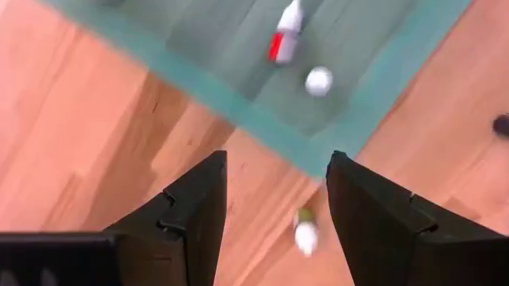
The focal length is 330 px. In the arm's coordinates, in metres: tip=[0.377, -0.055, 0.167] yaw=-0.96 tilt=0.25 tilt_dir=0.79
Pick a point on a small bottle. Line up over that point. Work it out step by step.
Small bottle: at (288, 28)
Spot straight below the gripper: (274, 116)
Error right in the image ≈ 0.010 m
Error up in the image ≈ 0.068 m
Image right, in the arm's axes = (cos(yaw), sin(yaw)) = (cos(-0.96), sin(-0.96)) = (0.574, -0.819)
Image up, in the arm's axes = (-sin(yaw), cos(yaw)) = (0.819, 0.574)
Move = error right · image right + error up · image up = 0.010 · (0.574, -0.819) + 0.068 · (0.819, 0.574) = (0.061, 0.031) m
Goal = tip + move = (0.377, -0.055) + (0.061, 0.031) = (0.438, -0.024) m
Distance to move = √(0.061² + 0.031²) = 0.068 m
Lined up to begin with (within 0.02 m)? 0.068 ≥ 0.02, so no
